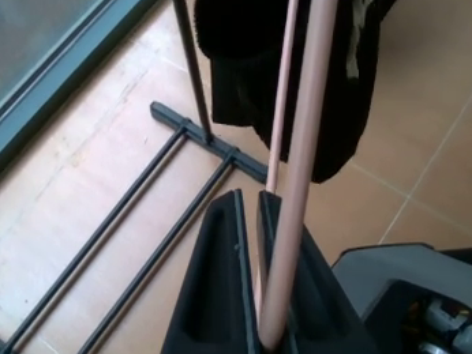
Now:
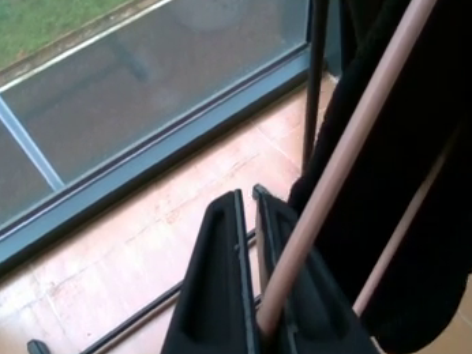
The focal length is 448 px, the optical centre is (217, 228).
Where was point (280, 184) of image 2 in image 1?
[176, 96]
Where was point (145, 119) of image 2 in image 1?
[11, 62]
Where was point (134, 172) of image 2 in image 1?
[19, 123]
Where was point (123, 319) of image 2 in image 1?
[57, 275]
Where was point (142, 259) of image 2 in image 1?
[57, 211]
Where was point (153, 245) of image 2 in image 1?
[64, 194]
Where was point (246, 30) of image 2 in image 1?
out of view
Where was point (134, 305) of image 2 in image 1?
[63, 259]
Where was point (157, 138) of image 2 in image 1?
[32, 80]
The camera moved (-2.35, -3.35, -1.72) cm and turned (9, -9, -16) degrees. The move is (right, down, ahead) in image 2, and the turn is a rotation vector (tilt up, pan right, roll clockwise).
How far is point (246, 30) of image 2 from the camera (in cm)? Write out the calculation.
Match in image 1: out of view, so can't triangulate
Depth ≈ 136.9 cm
